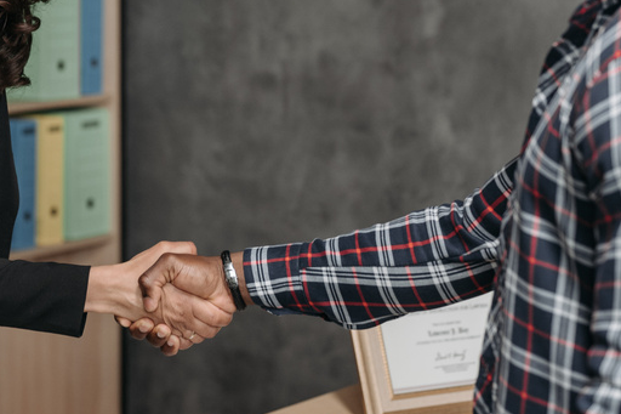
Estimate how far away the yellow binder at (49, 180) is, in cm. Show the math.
Endpoints: (49, 114), (49, 246)
Real size ≈ 36.4 cm
Size in pixels = 246 - 114 = 132 px
Focal length ≈ 1380 px
Depth = focal length × real size / size in pixels = 1380 × 36.4 / 132 = 380.5 cm
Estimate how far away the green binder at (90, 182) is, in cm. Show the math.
Endpoints: (87, 109), (87, 237)
Real size ≈ 36.4 cm
Size in pixels = 237 - 109 = 128 px
Depth = focal length × real size / size in pixels = 1380 × 36.4 / 128 = 392.4 cm
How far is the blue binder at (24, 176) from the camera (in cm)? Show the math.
Endpoints: (23, 118), (24, 249)
Real size ≈ 35.4 cm
Size in pixels = √((24 - 23)² + (249 - 118)²) = 131 px
Depth = focal length × real size / size in pixels = 1380 × 35.4 / 131 = 372.9 cm
